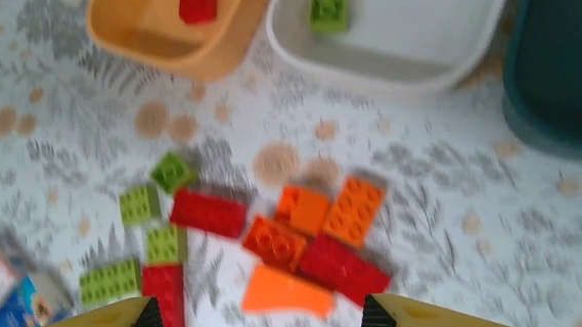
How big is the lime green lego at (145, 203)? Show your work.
Real size ~ 3.7 cm
Edge pixels: (120, 209), (159, 201)
Apparent size = sqrt((159 - 120)**2 + (209 - 201)**2) = 40 px
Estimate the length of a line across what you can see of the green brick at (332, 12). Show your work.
Real size ~ 3.2 cm
Edge pixels: (311, 12), (347, 12)
Apparent size = 347 - 311 = 36 px
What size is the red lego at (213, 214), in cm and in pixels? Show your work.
Real size ~ 6.6 cm
Edge pixels: (174, 205), (245, 223)
Apparent size = sqrt((245 - 174)**2 + (223 - 205)**2) = 73 px
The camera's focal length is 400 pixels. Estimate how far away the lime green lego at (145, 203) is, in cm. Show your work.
Depth = focal length * real size / apparent size = 400 * 3.7 / 40 = 37.0 cm
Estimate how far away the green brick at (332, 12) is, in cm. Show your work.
Depth = focal length * real size / apparent size = 400 * 3.2 / 36 = 35.6 cm
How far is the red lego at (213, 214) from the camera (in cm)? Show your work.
Depth = focal length * real size / apparent size = 400 * 6.6 / 73 = 36.2 cm
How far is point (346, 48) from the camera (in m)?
0.358
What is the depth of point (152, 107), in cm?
41.8
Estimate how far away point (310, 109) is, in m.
0.359
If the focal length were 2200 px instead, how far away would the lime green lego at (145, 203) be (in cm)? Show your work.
Depth = focal length * real size / apparent size = 2200 * 3.7 / 40 = 203.5 cm
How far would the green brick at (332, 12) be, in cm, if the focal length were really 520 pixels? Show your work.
Depth = focal length * real size / apparent size = 520 * 3.2 / 36 = 46.2 cm
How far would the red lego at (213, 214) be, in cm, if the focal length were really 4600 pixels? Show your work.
Depth = focal length * real size / apparent size = 4600 * 6.6 / 73 = 415.9 cm
